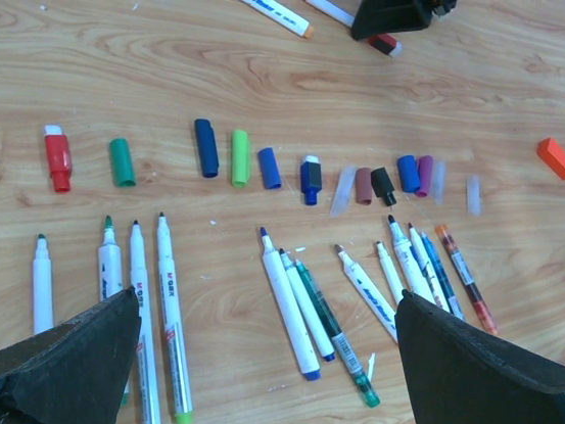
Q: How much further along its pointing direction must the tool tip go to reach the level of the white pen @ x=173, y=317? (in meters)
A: 0.056
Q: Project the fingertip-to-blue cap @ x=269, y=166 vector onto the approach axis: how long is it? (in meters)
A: 0.177
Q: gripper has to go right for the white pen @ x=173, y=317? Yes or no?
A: No.
